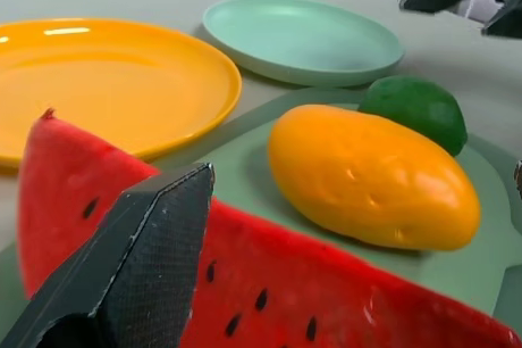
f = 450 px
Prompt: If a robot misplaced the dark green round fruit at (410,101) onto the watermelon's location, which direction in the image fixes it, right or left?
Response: right

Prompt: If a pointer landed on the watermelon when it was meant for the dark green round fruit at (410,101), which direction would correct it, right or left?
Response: right

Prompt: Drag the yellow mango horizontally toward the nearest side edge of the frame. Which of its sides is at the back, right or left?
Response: left

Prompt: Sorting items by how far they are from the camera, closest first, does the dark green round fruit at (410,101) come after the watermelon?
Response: yes

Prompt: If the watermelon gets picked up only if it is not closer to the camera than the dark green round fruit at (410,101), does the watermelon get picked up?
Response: no

